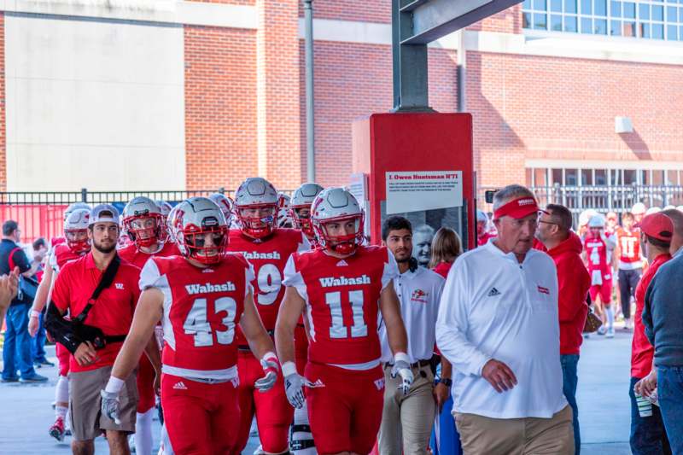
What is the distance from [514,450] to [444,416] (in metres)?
3.92

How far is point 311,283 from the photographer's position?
37.0 feet

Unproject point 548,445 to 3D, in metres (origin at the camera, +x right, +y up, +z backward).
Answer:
(1.08, -1.14, -9.58)

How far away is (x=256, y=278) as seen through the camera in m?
13.9

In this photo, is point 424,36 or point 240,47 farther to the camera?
point 240,47

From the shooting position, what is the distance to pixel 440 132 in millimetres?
16031

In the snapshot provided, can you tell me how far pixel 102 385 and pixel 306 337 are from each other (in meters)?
1.54

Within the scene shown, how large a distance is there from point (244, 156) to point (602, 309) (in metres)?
14.2

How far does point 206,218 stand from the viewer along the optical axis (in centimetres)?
1087

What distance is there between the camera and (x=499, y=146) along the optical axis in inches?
1884

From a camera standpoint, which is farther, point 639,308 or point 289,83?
point 289,83

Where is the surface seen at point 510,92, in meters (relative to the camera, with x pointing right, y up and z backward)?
(4.44, 3.55, -48.19)

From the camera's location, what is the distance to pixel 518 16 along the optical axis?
47812 mm

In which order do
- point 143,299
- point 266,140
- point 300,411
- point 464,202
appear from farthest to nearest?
point 266,140 > point 464,202 > point 300,411 > point 143,299

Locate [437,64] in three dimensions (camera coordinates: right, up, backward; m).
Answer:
(2.44, 4.14, -46.50)

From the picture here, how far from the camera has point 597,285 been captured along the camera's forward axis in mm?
30172

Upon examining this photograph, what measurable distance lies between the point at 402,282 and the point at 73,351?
94.9 inches

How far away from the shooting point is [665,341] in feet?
33.6

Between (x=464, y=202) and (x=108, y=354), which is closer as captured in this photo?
(x=108, y=354)

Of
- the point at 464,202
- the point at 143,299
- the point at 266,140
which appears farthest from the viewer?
the point at 266,140

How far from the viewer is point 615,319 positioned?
36.7m

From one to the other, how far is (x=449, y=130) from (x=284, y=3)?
2745 cm

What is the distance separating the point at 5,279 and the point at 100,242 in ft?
14.6
